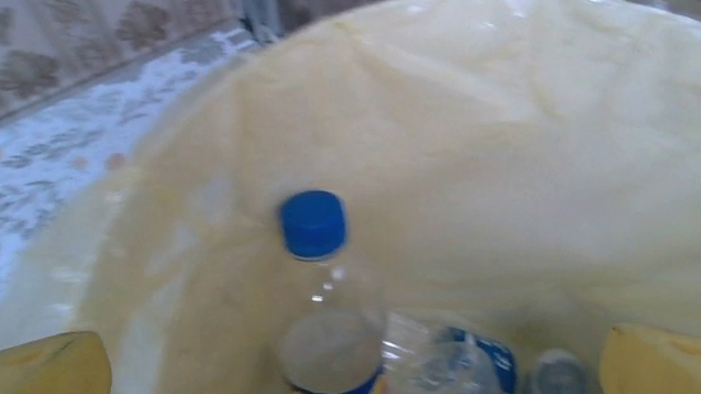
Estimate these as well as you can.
### Suppose the gripper picks items starting from the bottom of the frame and working up. Which of the blue cap at pixel (312, 216) or the pale yellow bin liner at pixel (537, 152) does it pick second?
the pale yellow bin liner

### If a person described the pale yellow bin liner at pixel (537, 152) as being to the left of the blue cap at pixel (312, 216) here, did they get it right?
no

### To increase the gap between the blue cap at pixel (312, 216) and the pale yellow bin liner at pixel (537, 152) by moving only the blue cap at pixel (312, 216), do I sweep it left or right in the image?
left

